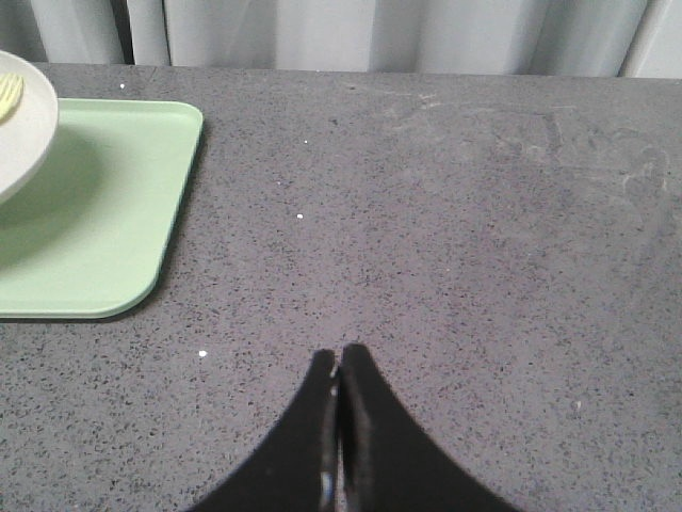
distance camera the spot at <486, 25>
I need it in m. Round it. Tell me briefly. Roughly 0.60 meters from the viewpoint.
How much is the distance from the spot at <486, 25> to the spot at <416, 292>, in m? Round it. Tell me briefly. Estimated: 0.38 meters.
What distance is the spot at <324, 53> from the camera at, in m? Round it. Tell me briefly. Looks like 0.62 meters.
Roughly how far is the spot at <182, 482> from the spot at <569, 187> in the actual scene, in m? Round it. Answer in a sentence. My estimate is 0.39 meters.
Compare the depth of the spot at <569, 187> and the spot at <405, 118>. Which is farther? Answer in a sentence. I'd go with the spot at <405, 118>.
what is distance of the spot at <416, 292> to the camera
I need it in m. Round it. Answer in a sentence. It's roughly 0.37 meters from the lens.
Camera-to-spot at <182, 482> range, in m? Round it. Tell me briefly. Roughly 0.27 meters.
